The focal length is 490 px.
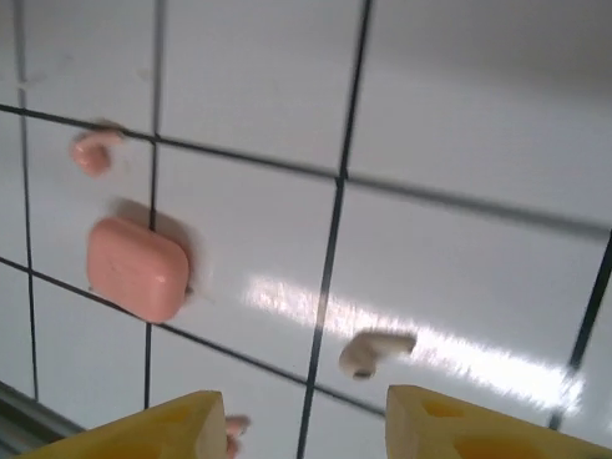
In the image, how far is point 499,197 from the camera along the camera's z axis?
179mm

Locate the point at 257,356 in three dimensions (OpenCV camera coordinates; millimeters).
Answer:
(-24, 62, 243)

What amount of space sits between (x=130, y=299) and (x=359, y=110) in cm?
14.5

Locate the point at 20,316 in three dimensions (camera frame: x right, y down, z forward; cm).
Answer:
(-19.2, 5.8, 32.3)

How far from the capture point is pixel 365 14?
0.185m

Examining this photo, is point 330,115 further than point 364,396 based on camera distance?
No

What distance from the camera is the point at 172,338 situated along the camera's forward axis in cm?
26.5

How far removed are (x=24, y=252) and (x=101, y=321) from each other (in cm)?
7.2

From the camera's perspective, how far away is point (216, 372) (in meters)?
0.257

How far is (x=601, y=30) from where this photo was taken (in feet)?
0.510

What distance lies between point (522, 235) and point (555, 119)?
41 mm

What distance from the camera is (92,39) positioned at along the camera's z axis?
0.802 feet

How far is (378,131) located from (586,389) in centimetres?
12.2

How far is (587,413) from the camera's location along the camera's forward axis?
0.182 m

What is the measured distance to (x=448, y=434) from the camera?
70 mm

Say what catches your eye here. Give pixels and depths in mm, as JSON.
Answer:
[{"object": "pink earbud", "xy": [91, 152], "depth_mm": 249}, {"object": "loose cream earbud", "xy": [374, 353], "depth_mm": 214}, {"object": "white tiled table", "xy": [492, 115], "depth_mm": 174}, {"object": "pink case", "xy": [137, 268], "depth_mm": 237}]

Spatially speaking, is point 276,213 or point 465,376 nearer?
point 465,376

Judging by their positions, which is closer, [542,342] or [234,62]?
[542,342]
